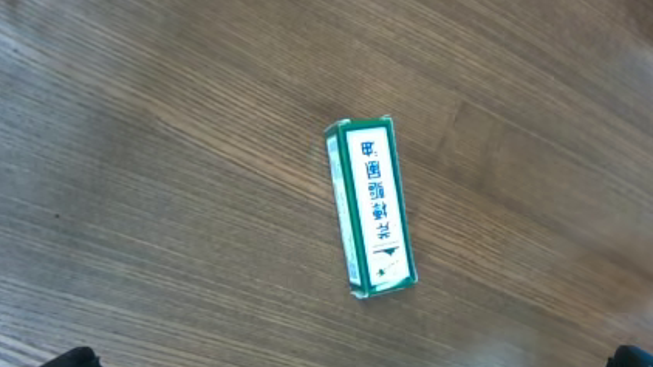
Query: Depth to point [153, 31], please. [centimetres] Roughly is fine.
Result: 27 centimetres
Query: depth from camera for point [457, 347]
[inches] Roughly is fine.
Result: 12 inches
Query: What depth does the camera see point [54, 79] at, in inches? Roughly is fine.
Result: 10 inches
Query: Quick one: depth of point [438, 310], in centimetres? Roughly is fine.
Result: 31 centimetres
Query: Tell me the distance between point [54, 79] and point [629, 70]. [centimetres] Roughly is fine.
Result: 38 centimetres
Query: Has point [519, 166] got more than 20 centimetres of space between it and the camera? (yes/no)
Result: yes
